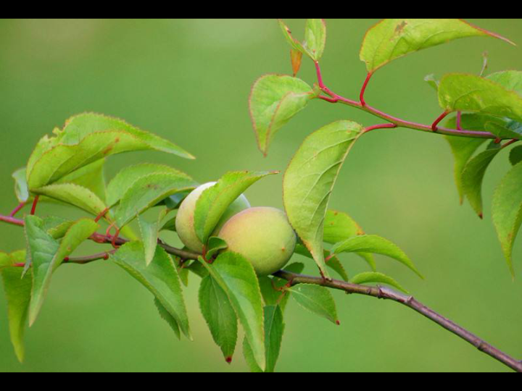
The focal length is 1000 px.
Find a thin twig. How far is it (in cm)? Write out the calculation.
Location: (392, 118)
Endpoints: (320, 87), (494, 138)
Size in the image = sqrt((494 - 320)^2 + (138 - 87)^2) = 181 px
True size ≈ 8.3 cm
Distance = focal length * true size / size in the image = 1000 * 8.3 / 181 = 45.9 cm
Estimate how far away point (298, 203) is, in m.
0.444
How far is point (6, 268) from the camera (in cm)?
47.7
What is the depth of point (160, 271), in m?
0.449
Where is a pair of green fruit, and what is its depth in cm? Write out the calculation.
Location: (243, 231)
Endpoints: (178, 211), (294, 248)
Size in the image = sqrt((294 - 178)^2 + (248 - 211)^2) = 122 px
True size ≈ 5.6 cm
Distance = focal length * true size / size in the image = 1000 * 5.6 / 122 = 45.9 cm
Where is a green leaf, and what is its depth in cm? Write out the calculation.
Location: (89, 146)
Endpoints: (28, 162), (182, 149)
Size in the image = sqrt((182 - 28)^2 + (162 - 149)^2) = 155 px
True size ≈ 7.3 cm
Distance = focal length * true size / size in the image = 1000 * 7.3 / 155 = 47.1 cm
